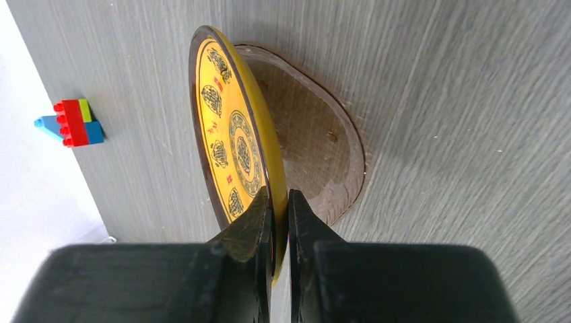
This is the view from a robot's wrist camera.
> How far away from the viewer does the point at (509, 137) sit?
14 cm.
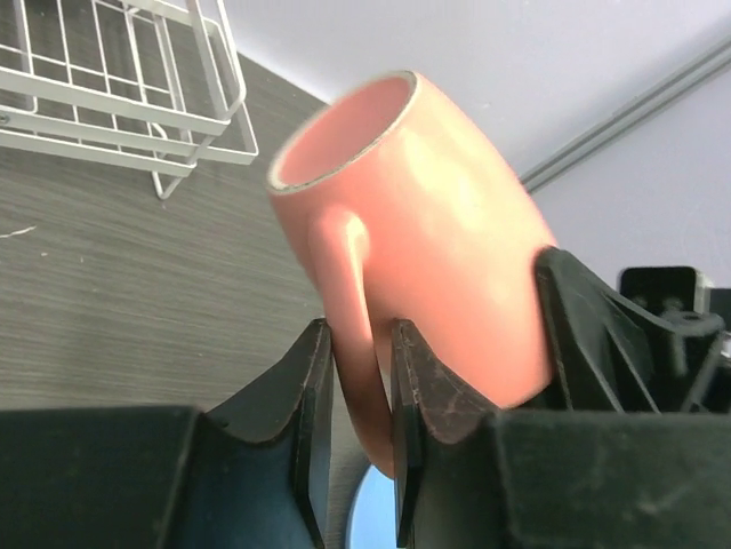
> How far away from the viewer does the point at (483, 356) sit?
15 cm.
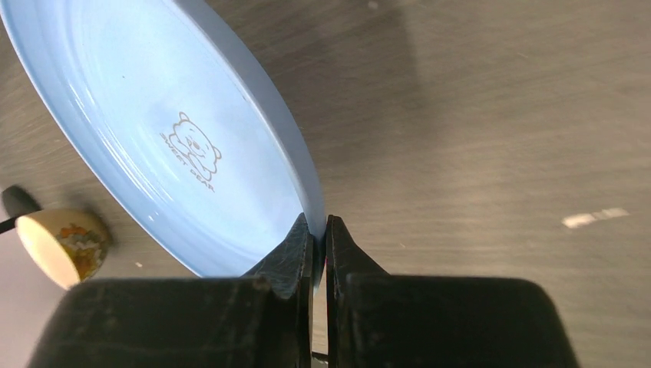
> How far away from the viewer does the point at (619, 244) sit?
18 cm.
